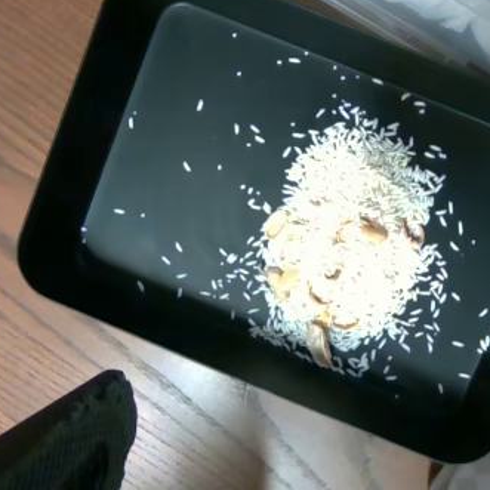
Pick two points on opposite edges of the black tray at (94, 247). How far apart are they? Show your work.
True size ≈ 19.2 cm
Opposite edges: (244, 379), (380, 41)
Size in pixels = √((380 − 244)² + (379 − 41)²) = 364 px
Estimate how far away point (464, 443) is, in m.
0.257
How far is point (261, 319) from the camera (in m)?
0.285
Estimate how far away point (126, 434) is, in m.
0.093
